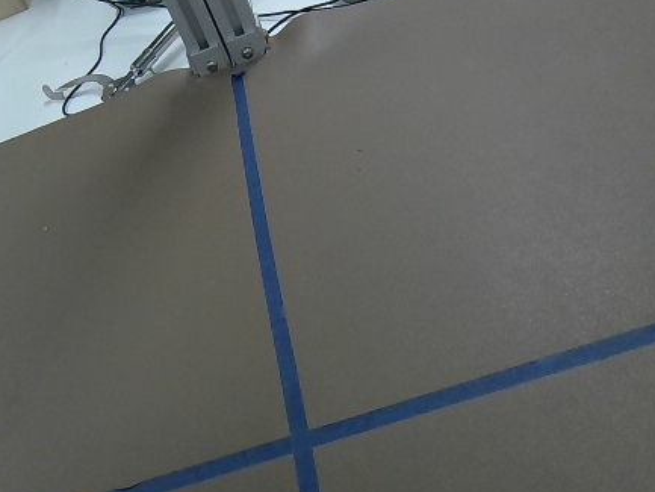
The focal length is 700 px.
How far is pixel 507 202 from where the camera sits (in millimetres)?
419

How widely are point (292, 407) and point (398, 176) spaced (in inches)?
6.88

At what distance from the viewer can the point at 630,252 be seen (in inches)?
14.61

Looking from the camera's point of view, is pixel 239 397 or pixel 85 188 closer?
pixel 239 397

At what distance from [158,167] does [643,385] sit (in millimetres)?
379

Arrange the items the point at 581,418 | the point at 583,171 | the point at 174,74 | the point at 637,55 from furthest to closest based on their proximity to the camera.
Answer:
the point at 174,74, the point at 637,55, the point at 583,171, the point at 581,418

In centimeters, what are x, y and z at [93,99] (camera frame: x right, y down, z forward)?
(-29.6, -18.5, 87.7)

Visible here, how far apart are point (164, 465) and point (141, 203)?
0.224 metres

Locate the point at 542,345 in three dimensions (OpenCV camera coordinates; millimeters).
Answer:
(106, 50, 349)

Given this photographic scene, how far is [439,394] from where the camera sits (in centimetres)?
34.7

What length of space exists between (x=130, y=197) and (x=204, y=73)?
0.143m

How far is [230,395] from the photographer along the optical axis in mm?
382

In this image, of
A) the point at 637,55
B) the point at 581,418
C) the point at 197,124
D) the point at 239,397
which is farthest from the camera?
the point at 197,124

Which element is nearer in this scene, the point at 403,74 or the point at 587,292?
the point at 587,292

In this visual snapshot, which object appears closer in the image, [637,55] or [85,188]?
[637,55]

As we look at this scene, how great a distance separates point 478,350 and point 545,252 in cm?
7.2

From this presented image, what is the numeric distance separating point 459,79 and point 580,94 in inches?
3.40

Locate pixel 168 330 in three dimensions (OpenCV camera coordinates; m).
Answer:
(-0.099, 0.053, 0.428)

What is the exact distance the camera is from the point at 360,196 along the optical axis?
45.8 cm

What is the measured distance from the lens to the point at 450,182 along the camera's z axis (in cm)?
44.3

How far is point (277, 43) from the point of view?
617 millimetres

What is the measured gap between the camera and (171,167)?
0.542 meters

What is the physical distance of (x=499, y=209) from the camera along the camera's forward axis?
41.6 cm
